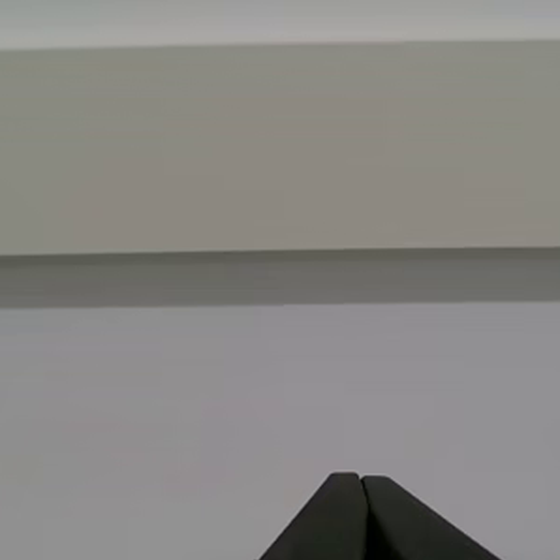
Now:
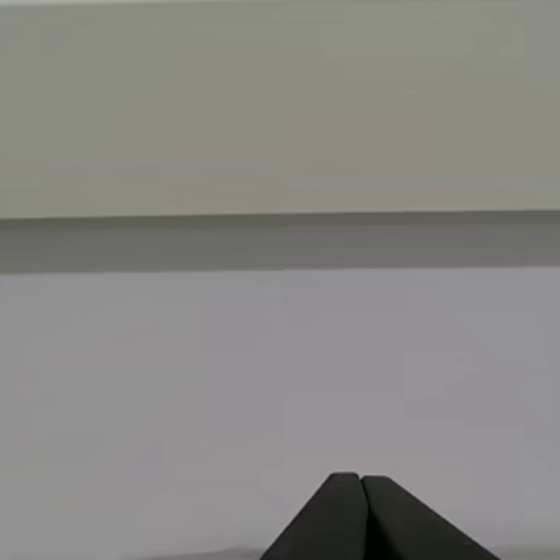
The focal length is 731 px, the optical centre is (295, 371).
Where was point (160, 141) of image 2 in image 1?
[158, 180]
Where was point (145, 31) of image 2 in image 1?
[143, 72]
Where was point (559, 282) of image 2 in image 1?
[557, 316]
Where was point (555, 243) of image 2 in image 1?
[553, 277]
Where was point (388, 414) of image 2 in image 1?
[386, 446]
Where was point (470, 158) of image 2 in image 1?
[468, 196]
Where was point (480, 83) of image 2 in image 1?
[477, 123]
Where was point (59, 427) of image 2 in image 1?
[57, 460]
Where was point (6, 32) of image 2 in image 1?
[4, 74]
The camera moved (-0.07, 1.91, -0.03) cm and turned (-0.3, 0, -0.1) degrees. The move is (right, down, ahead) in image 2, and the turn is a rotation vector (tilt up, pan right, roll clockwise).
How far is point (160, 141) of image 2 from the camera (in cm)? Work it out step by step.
Match in image 1: (158, 180)
Lens distortion: small
With the camera's turn undone = (158, 180) rotated by (0.3, 0, 0.1) degrees = (158, 176)
Parallax in y = 176 − 141 = 35 px
Pixels from centre = 176 − 371 = -195 px
Depth = (focal length × move down − pixels from centre × move ahead) ÷ parallax = (731 × 1.91 − (-195) × (-0.03)) ÷ 35 = (1396.21 − 5.85) ÷ 35 = 1390.36 ÷ 35 = 39.7 cm
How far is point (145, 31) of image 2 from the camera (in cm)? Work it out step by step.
Match in image 1: (143, 72)
Lens distortion: small
With the camera's turn undone = (143, 72) rotated by (0.3, 0, 0.1) degrees = (143, 67)
Parallax in y = 67 − 31 = 36 px
Pixels from centre = 67 − 371 = -304 px
Depth = (focal length × move down − pixels from centre × move ahead) ÷ parallax = (731 × 1.91 − (-304) × (-0.03)) ÷ 36 = (1396.21 − 9.12) ÷ 36 = 1387.09 ÷ 36 = 38.5 cm
